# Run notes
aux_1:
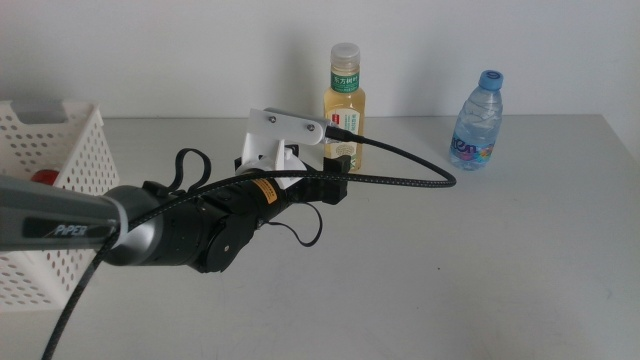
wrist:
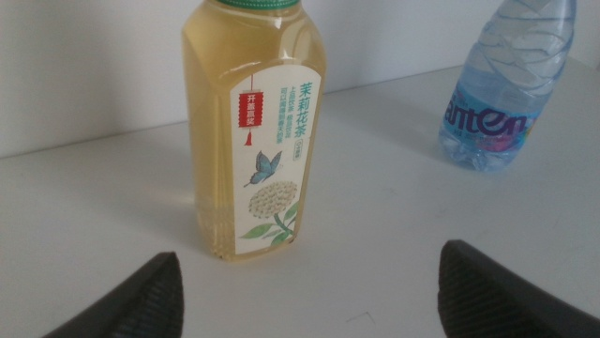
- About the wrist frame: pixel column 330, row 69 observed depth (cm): 39.3
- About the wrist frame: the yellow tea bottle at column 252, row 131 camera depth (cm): 18.8
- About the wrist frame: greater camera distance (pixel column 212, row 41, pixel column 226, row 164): pixel column 226, row 164
